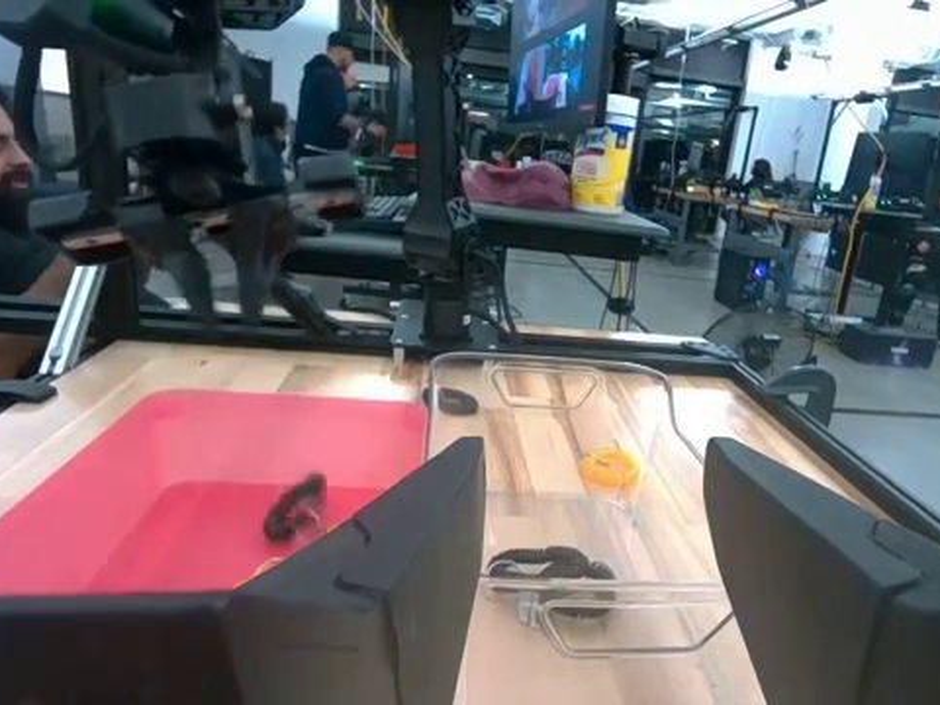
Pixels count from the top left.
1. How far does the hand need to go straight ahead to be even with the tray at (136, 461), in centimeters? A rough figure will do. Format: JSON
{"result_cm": 25}
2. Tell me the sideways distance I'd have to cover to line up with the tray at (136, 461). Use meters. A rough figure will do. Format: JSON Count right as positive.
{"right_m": -0.27}
